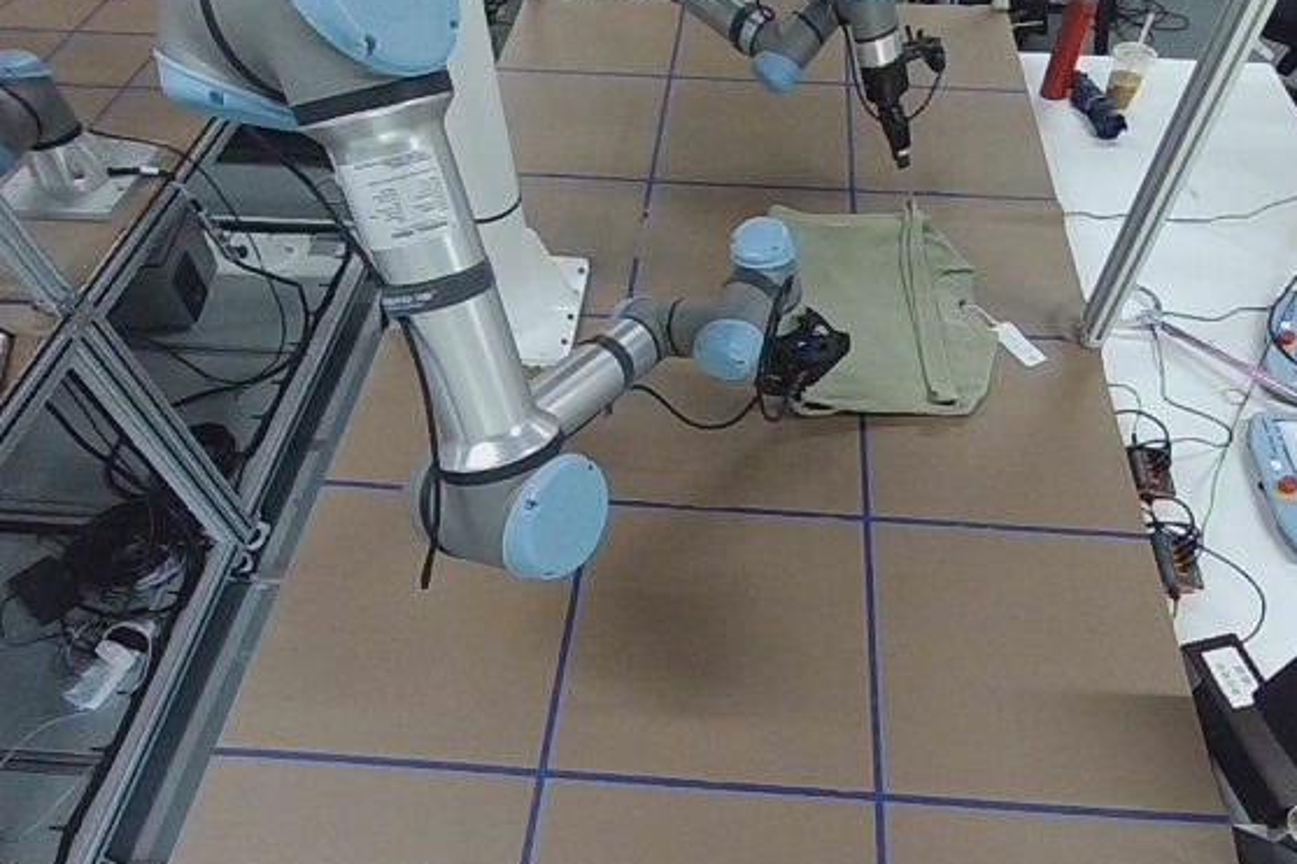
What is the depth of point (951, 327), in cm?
146.1
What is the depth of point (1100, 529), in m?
1.223
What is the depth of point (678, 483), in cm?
126.9
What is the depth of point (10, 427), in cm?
141.7
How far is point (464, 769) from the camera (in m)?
1.023
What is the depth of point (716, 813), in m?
0.991
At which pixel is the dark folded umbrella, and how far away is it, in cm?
(1086, 94), 203.6 cm
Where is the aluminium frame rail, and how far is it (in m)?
(75, 310), 1.542 m
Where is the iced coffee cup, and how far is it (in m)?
(1132, 61), 2.014 m
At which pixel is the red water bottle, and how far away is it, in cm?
(1076, 22), 193.6 cm
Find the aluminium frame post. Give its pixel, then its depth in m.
(1242, 24), 1.018 m
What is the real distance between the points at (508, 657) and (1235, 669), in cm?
95.5
